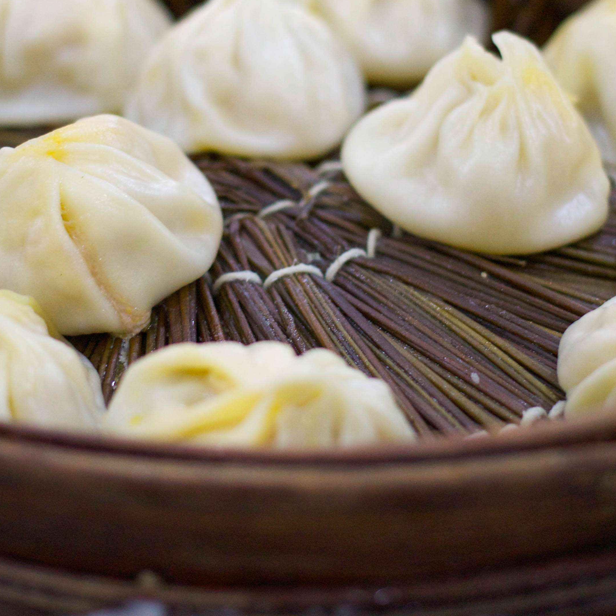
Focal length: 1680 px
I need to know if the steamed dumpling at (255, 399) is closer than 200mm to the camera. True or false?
False
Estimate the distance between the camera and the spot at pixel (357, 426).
285mm
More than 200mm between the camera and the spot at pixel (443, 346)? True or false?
True
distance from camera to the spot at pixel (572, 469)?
254mm
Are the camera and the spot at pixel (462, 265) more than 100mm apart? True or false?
True
